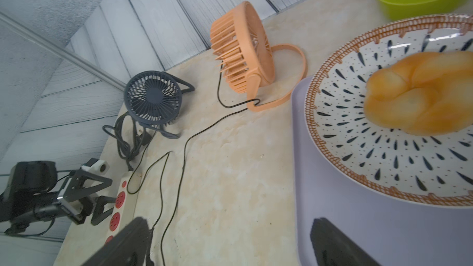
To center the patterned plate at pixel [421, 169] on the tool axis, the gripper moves 0.191 meters to the right and 0.032 meters down.
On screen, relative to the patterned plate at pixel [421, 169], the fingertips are lower.
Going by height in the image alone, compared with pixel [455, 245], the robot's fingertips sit higher.
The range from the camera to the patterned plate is 0.176 meters.
